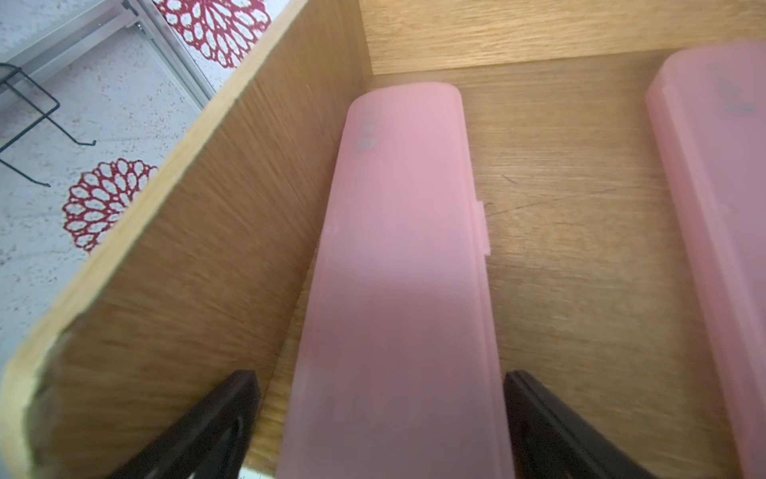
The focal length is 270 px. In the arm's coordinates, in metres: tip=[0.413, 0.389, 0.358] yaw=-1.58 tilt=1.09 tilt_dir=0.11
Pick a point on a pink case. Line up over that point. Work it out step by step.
Pink case: at (398, 249)
Where the gripper would land: (387, 394)
Error right in the image ≈ 0.010 m
Error up in the image ≈ 0.048 m
Image right, in the arm's axes = (cos(yaw), sin(yaw)) = (cos(-1.58), sin(-1.58)) = (-0.009, -1.000)
Image up, in the arm's axes = (-sin(yaw), cos(yaw)) = (1.000, -0.009)
Move = error right · image right + error up · image up = 0.010 · (-0.009, -1.000) + 0.048 · (1.000, -0.009) = (0.048, -0.010) m
Target = tip + move = (0.413, 0.389) + (0.048, -0.010) = (0.461, 0.379) m
Length of the move = √(0.048² + (-0.010)²) = 0.049 m
Already lined up (within 0.02 m)? 0.049 ≥ 0.02, so no
